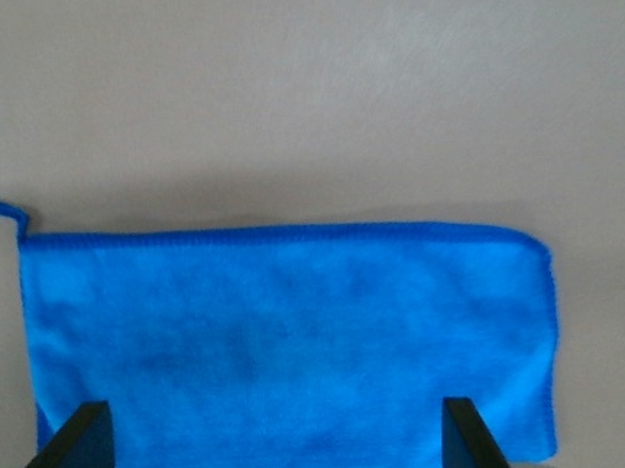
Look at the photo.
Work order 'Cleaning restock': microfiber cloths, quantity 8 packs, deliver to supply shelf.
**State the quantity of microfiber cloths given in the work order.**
8 packs

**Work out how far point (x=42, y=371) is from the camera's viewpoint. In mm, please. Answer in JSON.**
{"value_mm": 308}

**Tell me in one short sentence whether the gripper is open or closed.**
The gripper is open.

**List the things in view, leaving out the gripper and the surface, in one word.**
Cloth

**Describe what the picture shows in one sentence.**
A blue cloth with a stitched edge lies on a plain grey surface, with two dark gripper fingertips at the bottom of the view.

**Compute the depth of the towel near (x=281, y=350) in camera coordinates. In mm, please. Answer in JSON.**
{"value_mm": 309}

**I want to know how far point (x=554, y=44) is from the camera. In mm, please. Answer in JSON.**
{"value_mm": 286}

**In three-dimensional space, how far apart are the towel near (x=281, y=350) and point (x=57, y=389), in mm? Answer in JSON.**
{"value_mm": 125}

